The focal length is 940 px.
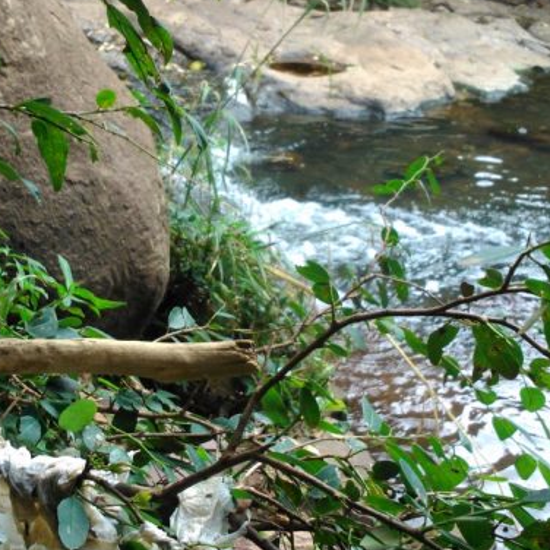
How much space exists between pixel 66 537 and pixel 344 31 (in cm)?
827

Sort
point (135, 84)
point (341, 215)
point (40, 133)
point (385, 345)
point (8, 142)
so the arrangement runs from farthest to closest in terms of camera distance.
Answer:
point (135, 84), point (341, 215), point (385, 345), point (8, 142), point (40, 133)

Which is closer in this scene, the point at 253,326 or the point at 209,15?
the point at 253,326

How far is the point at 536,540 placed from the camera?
885mm

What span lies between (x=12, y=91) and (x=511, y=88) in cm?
697

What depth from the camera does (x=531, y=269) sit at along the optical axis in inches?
189

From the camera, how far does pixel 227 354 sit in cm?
92

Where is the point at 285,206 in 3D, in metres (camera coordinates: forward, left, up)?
(5.61, -0.06, 0.41)

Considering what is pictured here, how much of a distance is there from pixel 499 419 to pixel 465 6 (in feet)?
33.0

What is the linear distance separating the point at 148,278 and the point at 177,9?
601 centimetres

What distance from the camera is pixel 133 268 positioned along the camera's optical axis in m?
2.59

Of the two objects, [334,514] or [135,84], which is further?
[135,84]

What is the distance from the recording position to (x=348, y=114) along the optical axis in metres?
7.53

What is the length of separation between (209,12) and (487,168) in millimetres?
3189

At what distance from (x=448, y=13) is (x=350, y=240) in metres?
5.72

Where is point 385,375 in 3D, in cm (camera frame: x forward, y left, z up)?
(377, -44, -40)

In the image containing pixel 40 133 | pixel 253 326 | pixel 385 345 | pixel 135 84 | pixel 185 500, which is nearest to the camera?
pixel 185 500

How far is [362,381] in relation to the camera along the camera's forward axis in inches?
147

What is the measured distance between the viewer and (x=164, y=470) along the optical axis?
1.21 metres

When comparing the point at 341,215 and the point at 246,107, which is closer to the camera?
the point at 341,215

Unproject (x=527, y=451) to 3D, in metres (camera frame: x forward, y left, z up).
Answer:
(1.21, -0.32, -0.22)

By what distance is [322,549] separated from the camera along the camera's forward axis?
3.15ft

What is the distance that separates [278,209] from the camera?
219 inches
